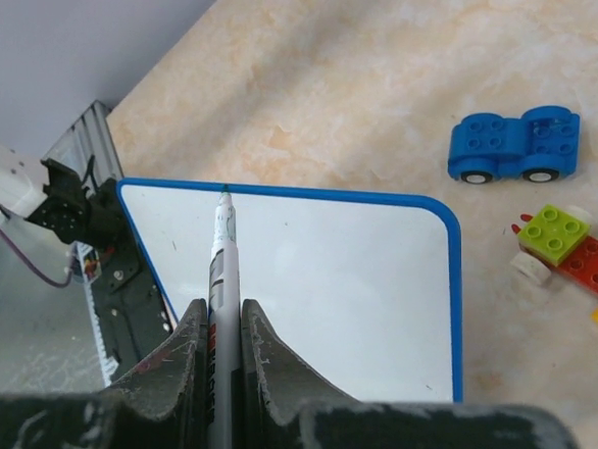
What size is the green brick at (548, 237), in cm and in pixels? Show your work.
True span ≈ 3.5 cm
Opposite edges: (535, 253), (570, 215)
Span in the image = sqrt((570 - 535)^2 + (253 - 215)^2) = 52 px
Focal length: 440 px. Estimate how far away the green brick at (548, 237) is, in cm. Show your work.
Distance from the camera = focal length * true span / span in the image = 440 * 3.5 / 52 = 29.6 cm
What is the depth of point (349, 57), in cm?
52.7
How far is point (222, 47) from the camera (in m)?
0.673
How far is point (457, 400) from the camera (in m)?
0.304
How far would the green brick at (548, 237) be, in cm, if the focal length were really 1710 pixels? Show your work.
Distance from the camera = focal length * true span / span in the image = 1710 * 3.5 / 52 = 115.1 cm
